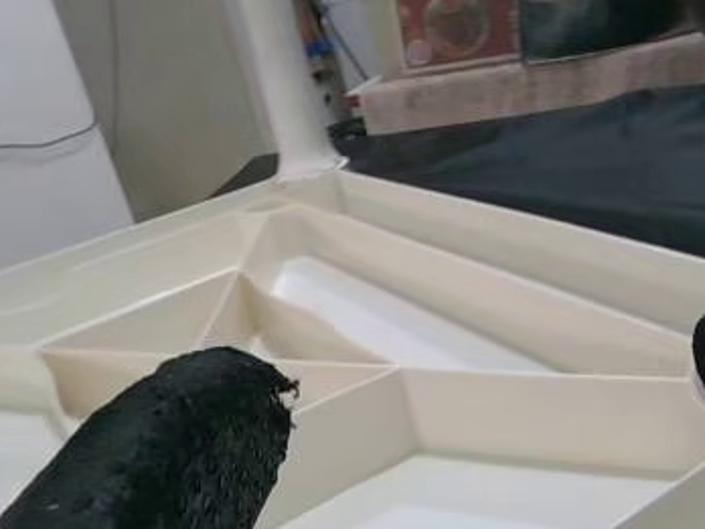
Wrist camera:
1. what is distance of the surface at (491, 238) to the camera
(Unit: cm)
42.1
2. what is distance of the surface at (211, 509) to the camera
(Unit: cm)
8.1
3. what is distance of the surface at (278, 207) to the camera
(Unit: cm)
56.7
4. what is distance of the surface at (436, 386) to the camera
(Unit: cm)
27.0
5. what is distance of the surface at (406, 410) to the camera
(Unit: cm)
27.7
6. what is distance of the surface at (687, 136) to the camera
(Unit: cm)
57.6
